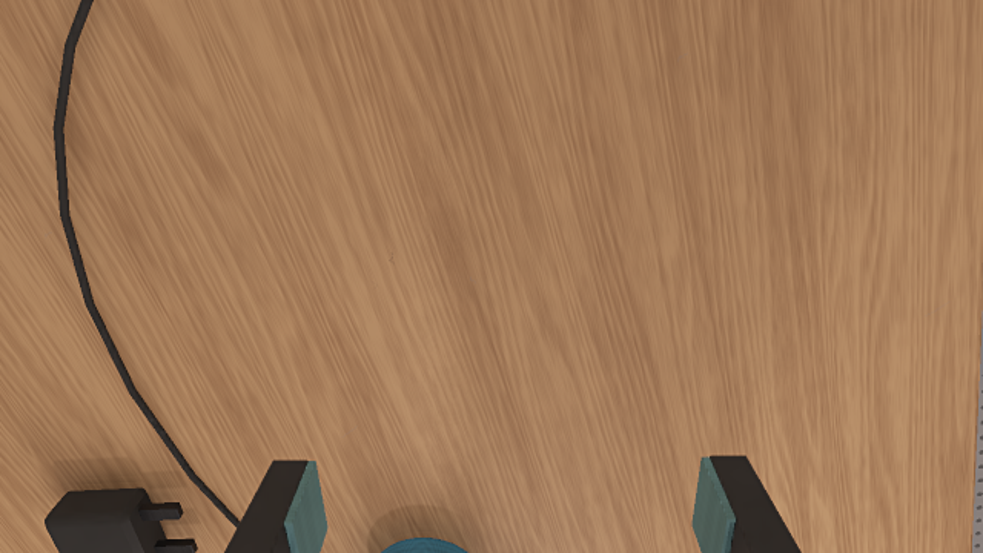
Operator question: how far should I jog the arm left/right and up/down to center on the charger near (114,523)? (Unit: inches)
Before approaching the charger near (114,523), the arm must first move 6.5 in left and 4.3 in down.
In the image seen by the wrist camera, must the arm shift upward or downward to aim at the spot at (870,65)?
Seen from the hand camera, aiming at the spot at (870,65) calls for a shift up.
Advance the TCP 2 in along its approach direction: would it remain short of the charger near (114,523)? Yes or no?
yes
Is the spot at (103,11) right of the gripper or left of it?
The side of the gripper that the spot at (103,11) is on is the left.
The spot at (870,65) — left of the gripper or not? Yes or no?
no
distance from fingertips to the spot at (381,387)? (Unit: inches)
Distance from the fingertips to the spot at (381,387): 5.2 in.
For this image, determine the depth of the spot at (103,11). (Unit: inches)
Relative to the camera, the spot at (103,11) sits at a depth of 8.0 in.
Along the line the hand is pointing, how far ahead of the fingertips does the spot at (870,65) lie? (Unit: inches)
Only counting the approach direction, the spot at (870,65) is forward of the fingertip plane by 4.2 in.
